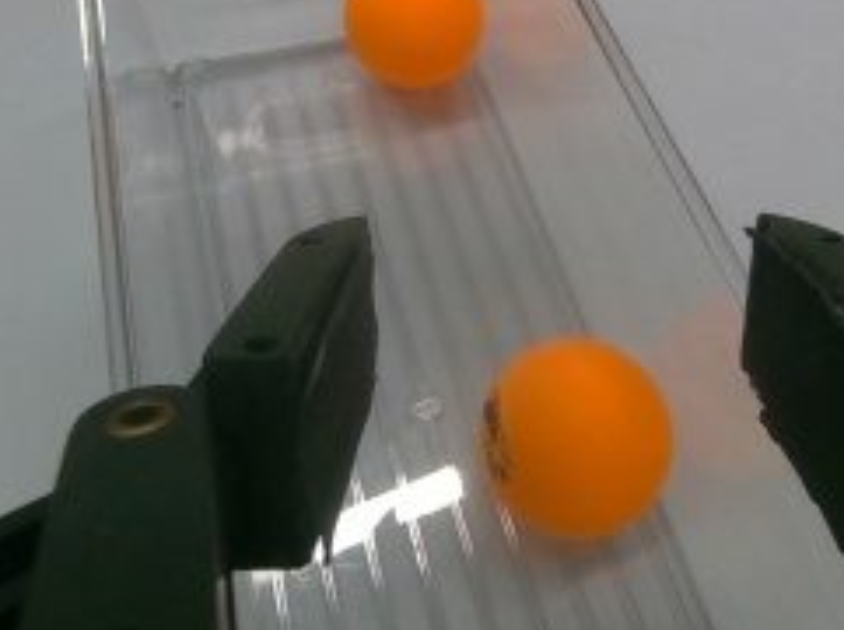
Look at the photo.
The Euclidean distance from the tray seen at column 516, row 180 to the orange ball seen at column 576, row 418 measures 91 mm.
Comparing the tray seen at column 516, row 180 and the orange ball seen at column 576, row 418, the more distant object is the tray.
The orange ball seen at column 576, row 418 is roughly 39 mm across.
